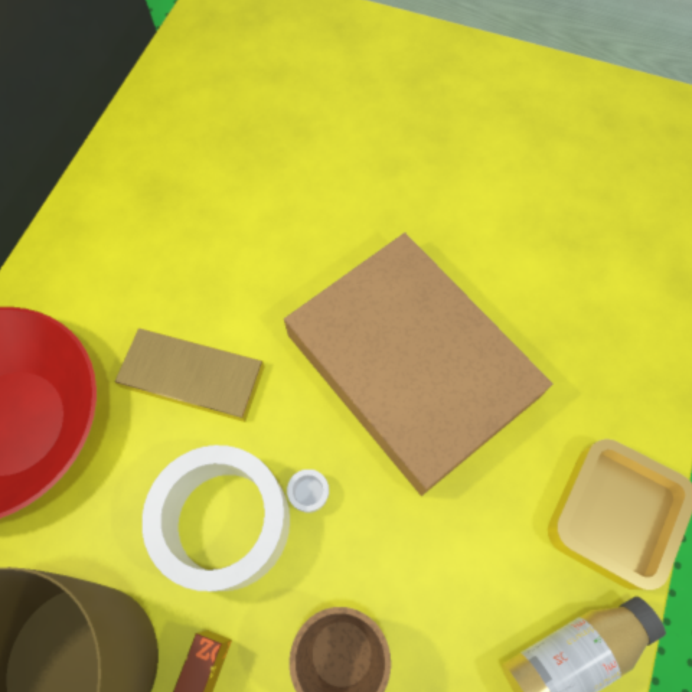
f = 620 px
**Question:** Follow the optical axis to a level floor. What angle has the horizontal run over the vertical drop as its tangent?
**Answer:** 22 degrees.

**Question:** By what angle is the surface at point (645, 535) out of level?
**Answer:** 0 degrees.

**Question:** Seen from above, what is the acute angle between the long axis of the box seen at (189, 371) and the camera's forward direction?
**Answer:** 72 degrees.

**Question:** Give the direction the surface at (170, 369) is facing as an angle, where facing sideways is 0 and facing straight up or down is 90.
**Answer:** 90 degrees.

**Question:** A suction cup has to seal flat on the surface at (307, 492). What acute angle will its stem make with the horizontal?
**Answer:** 90 degrees.

